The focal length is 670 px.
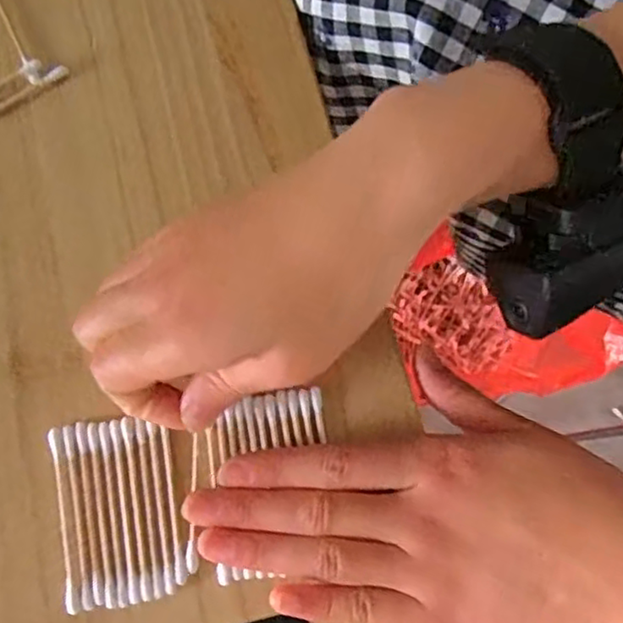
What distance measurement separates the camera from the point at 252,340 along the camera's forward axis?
21.2 centimetres

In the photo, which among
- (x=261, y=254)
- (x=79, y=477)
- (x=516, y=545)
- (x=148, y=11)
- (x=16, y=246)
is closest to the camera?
(x=261, y=254)

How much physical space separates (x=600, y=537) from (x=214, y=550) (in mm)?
137

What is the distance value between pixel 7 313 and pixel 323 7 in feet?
0.636

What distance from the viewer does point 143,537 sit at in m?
0.256

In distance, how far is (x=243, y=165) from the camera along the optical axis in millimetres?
301

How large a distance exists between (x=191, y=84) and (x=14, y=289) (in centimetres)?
12.2

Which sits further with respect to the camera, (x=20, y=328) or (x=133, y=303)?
(x=20, y=328)

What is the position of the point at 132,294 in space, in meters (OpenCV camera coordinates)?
(-0.063, -0.006, 0.236)

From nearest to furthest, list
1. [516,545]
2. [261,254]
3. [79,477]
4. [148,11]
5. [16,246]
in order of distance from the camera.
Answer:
[261,254] → [516,545] → [79,477] → [16,246] → [148,11]

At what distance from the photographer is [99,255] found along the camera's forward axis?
28.9cm

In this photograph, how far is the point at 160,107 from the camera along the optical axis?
1.008 ft

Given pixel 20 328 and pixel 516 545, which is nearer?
pixel 516 545

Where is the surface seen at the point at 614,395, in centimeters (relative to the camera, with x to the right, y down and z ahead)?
(36.8, 10.3, 80.9)

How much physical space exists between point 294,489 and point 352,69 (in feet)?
0.649

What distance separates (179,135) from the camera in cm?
30.5

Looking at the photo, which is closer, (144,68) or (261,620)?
(261,620)

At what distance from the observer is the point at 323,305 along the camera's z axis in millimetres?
208

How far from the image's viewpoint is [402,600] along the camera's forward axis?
0.238 metres

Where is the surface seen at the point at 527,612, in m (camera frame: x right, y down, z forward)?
(0.075, 0.104, 0.226)

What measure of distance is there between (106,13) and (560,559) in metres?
0.302

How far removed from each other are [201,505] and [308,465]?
4.3 cm

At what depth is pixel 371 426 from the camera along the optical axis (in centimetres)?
26.9
